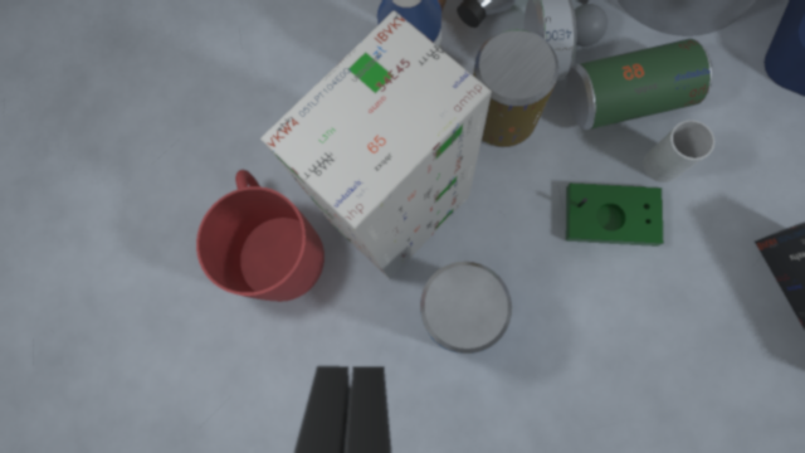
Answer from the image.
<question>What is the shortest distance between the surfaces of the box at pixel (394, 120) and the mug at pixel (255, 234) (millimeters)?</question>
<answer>15 millimeters.</answer>
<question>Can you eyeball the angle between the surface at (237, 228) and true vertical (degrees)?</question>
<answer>2 degrees.</answer>
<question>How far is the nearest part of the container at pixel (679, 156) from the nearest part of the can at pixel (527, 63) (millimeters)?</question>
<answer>115 millimeters.</answer>
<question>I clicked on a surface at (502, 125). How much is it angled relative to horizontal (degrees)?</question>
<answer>90 degrees.</answer>
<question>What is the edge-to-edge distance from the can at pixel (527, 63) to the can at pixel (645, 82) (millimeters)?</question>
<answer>33 millimeters.</answer>
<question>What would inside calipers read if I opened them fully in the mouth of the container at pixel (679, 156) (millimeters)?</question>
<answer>36 millimeters.</answer>
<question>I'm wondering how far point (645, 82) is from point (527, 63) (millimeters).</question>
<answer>127 millimeters.</answer>
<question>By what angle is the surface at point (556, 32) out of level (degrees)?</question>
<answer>25 degrees.</answer>
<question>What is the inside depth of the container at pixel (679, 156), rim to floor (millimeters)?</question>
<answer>66 millimeters.</answer>
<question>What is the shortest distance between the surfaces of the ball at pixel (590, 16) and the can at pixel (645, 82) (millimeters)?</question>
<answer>30 millimeters.</answer>
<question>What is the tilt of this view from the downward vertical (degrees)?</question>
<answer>13 degrees.</answer>
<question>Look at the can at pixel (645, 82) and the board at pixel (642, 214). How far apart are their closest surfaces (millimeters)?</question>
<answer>55 millimeters.</answer>
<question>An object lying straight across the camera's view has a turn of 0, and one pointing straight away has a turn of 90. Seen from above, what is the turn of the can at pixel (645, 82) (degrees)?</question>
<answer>12 degrees.</answer>
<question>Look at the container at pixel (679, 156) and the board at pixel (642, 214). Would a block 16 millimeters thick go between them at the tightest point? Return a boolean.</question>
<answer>False</answer>
